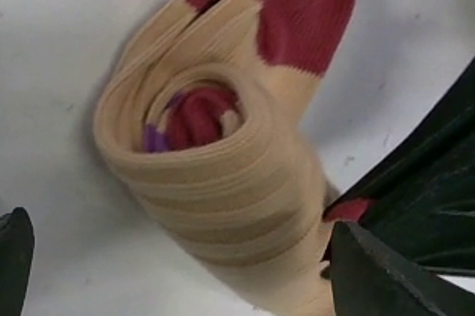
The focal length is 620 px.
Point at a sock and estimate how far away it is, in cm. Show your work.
Pixel: (209, 94)
Opposite edges: (96, 119), (297, 132)
Apparent span = sqrt((297 - 96)^2 + (132 - 119)^2) = 201 px
Real span: about 5.7 cm
Distance from the camera = focal length * real span / apparent span = 620 * 5.7 / 201 = 17.6 cm
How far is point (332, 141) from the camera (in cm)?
26.7
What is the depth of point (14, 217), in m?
0.142
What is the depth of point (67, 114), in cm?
17.8
